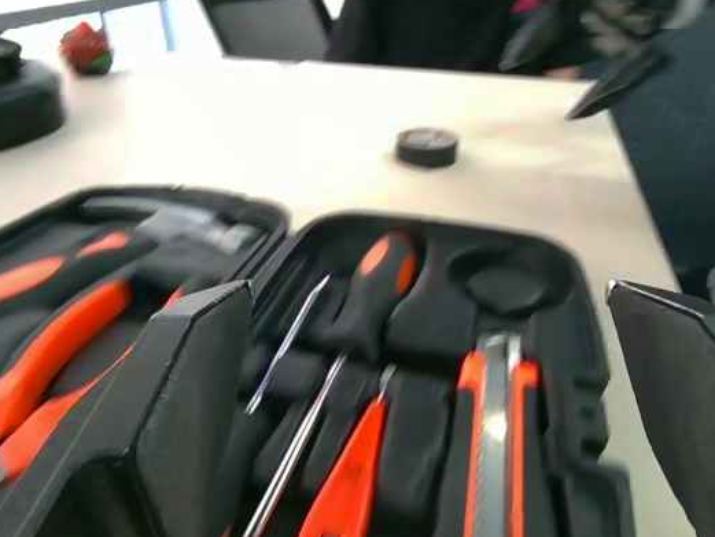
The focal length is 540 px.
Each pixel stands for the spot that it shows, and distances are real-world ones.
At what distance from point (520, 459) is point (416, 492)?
36 millimetres

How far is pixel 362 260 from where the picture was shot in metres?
0.264

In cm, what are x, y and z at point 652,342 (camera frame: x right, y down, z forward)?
(4.8, 1.2, 8.5)

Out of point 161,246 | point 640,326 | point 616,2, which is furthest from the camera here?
point 616,2

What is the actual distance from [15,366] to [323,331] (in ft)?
0.358

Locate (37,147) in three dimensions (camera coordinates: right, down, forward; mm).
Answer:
(-275, -104, 478)

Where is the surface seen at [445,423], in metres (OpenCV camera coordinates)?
(0.030, 0.053, 0.182)

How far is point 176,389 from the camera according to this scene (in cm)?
6.8

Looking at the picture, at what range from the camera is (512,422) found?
7.23 inches

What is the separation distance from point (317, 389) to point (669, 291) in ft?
0.432

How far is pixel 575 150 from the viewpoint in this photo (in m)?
0.467

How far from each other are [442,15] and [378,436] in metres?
0.820

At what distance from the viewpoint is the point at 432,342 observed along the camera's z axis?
0.723ft

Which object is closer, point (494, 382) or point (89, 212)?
point (494, 382)

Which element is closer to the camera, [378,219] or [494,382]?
[494,382]

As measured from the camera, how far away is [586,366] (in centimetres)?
20.2

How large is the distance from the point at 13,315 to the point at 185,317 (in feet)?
0.588

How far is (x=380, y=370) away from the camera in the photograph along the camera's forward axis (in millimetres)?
212

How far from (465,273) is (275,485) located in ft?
0.478

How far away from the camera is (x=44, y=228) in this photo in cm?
28.9

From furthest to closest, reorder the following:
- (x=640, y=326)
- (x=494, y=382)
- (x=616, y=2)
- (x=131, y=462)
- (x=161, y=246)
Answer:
(x=616, y=2) → (x=161, y=246) → (x=494, y=382) → (x=640, y=326) → (x=131, y=462)

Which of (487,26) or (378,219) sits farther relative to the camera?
(487,26)

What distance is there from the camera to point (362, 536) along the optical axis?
15.2 cm
